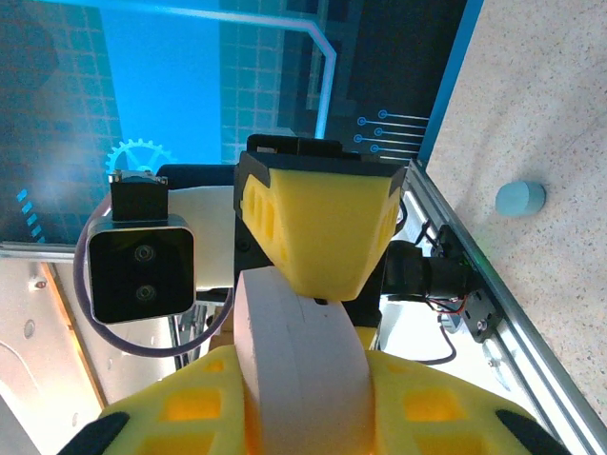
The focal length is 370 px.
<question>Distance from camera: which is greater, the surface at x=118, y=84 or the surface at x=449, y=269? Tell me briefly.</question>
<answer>I think the surface at x=118, y=84.</answer>
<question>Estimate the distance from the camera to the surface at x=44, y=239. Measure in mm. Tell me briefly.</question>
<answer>It's 862 mm away.</answer>
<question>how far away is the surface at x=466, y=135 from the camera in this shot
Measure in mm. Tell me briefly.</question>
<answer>About 591 mm from the camera.</answer>
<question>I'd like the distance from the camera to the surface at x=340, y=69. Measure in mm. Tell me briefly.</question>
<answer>About 687 mm from the camera.</answer>
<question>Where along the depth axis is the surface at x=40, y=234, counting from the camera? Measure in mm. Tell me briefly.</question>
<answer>About 854 mm.</answer>
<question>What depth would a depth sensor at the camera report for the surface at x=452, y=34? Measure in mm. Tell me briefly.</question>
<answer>Maybe 663 mm.</answer>
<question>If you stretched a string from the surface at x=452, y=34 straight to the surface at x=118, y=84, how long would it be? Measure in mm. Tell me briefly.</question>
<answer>I get 607 mm.</answer>
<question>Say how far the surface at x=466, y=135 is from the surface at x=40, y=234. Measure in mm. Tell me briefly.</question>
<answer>roughly 919 mm</answer>
